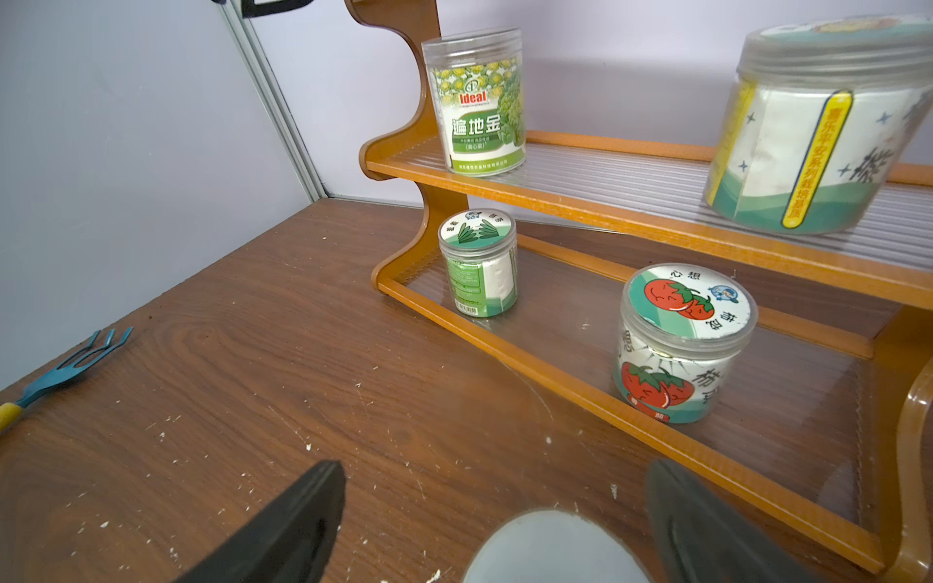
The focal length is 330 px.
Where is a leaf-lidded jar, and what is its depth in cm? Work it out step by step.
Pixel: (476, 262)
Opposite edges: (447, 264), (516, 262)
Apparent size = sqrt((516 - 447)**2 + (264 - 262)**2) = 69 px
True size ~ 7.3 cm
Depth = focal length * true size / apparent size = 330 * 7.3 / 69 = 34.9 cm
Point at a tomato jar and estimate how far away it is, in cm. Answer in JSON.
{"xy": [681, 342], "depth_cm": 21.1}
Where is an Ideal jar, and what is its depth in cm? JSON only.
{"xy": [476, 100], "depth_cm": 26.6}
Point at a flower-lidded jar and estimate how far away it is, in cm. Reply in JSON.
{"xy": [818, 126], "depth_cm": 15.8}
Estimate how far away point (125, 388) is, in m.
0.387
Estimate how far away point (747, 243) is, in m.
0.181
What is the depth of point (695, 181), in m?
0.253
